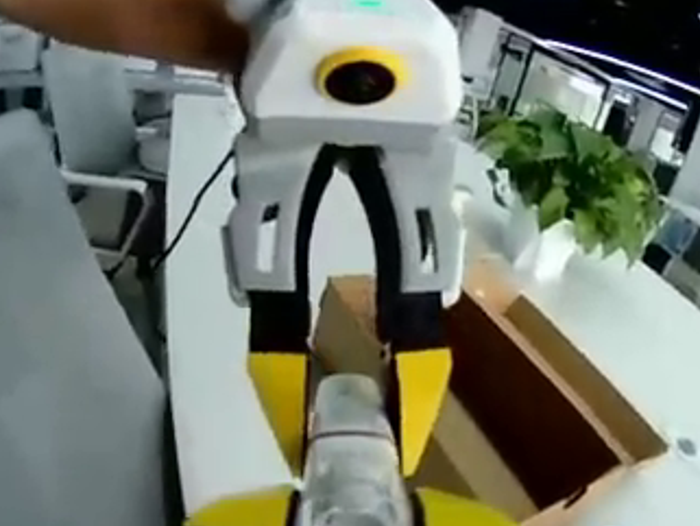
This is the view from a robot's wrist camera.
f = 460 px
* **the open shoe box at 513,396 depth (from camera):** 41.6 centimeters
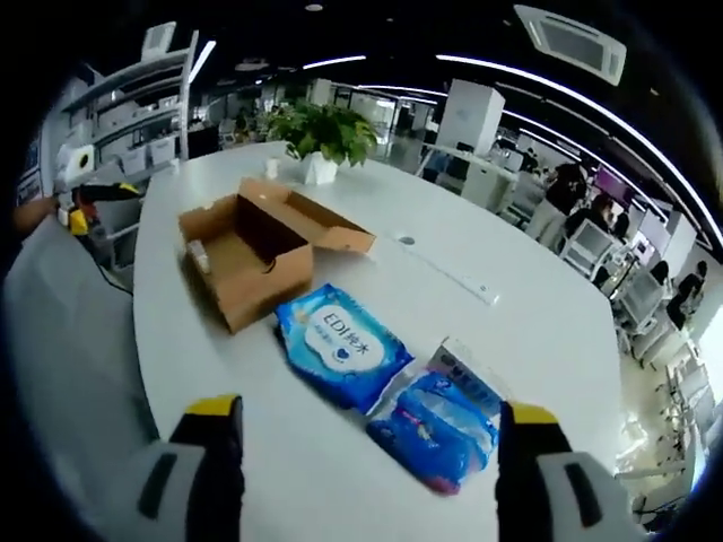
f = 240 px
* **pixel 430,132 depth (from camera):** 484.2 centimeters
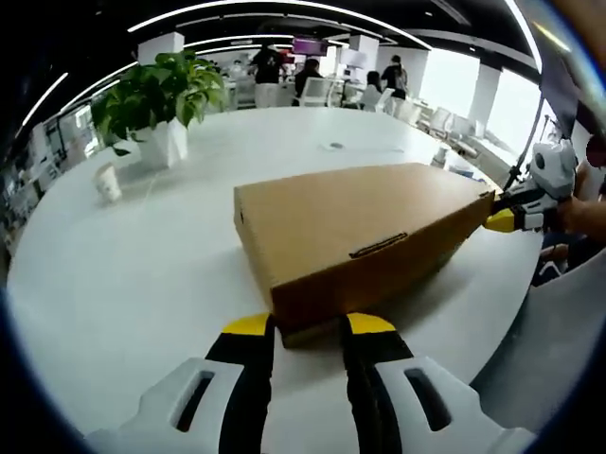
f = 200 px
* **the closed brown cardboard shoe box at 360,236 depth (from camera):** 10.8 centimeters
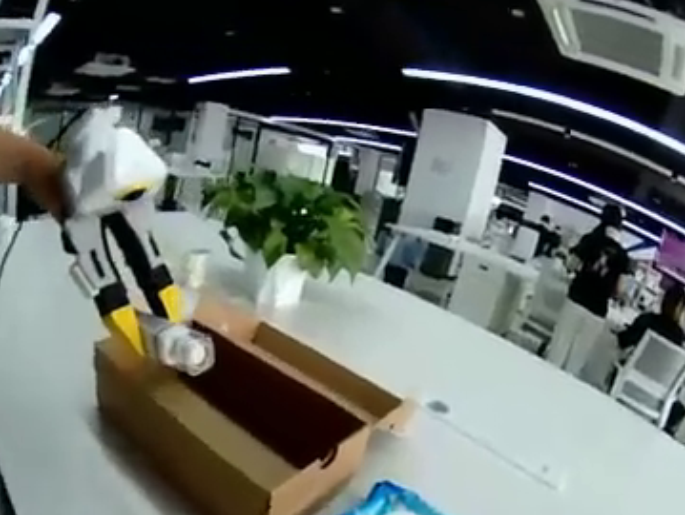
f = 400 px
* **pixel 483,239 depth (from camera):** 548.1 centimeters
